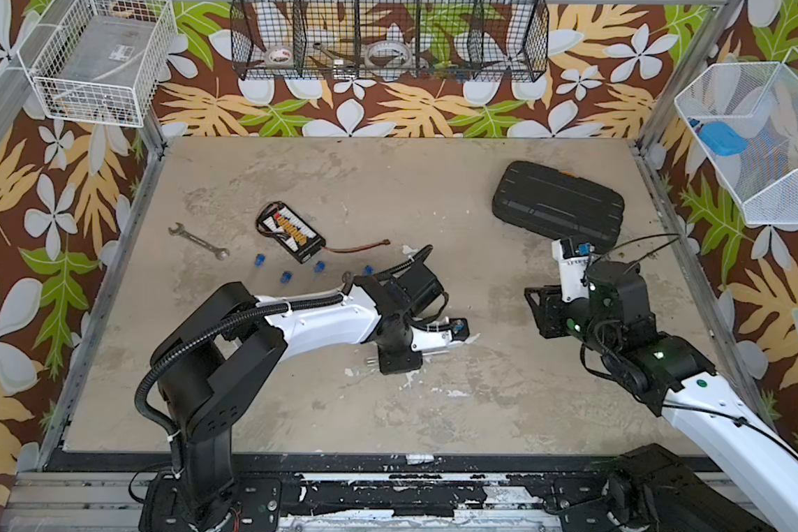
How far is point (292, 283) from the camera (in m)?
0.997
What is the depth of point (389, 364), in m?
0.802
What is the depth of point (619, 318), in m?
0.617
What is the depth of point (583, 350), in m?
0.724
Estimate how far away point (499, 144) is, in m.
1.233
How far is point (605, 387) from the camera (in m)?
0.869
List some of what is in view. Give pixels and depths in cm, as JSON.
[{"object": "black plastic case", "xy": [533, 198], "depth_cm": 105.0}, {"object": "red black power cable", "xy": [387, 241], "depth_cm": 104.4}, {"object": "black battery charging board", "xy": [306, 244], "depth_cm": 103.4}, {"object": "silver open-end wrench", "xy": [220, 253], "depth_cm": 103.1}]
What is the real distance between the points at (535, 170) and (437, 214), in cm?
23.0
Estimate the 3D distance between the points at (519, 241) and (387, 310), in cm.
49.6
